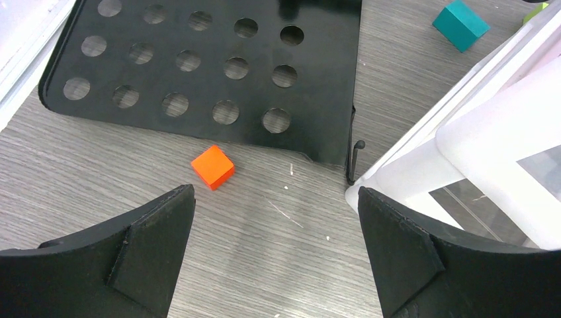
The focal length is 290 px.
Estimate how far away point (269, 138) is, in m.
0.256
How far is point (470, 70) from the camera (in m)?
0.313
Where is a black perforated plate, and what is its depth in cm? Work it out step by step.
Pixel: (153, 56)
Edge pixels: (51, 56), (354, 83)
Apparent size = √((354 - 51)² + (83 - 56)²) = 304 px
Actual size ≈ 28.4 cm
Distance = focal length × actual size / apparent size = 290 × 28.4 / 304 = 27.1 cm
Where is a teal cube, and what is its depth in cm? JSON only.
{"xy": [458, 23], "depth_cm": 30.9}
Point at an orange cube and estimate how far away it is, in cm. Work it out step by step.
Pixel: (213, 165)
Edge pixels: (201, 177), (225, 156)
Apparent size = √((225 - 201)² + (177 - 156)²) = 32 px
Actual size ≈ 2.5 cm
Distance = focal length × actual size / apparent size = 290 × 2.5 / 32 = 22.7 cm
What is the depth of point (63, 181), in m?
0.230
